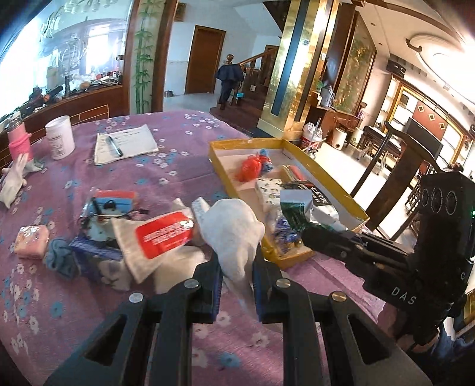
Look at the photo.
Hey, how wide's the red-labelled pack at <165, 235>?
I'd estimate 0.041 m.

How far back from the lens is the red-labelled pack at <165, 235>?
0.199 m, roughly.

